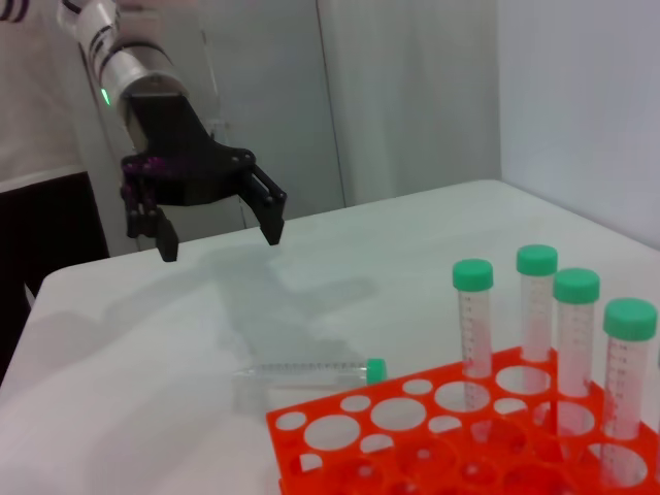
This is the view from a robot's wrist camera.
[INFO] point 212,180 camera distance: 42.8cm.
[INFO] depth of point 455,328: 52.2cm.
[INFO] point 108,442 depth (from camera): 43.3cm.
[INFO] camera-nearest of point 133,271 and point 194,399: Point 194,399.
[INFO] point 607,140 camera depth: 64.2cm.
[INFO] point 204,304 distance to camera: 61.7cm.
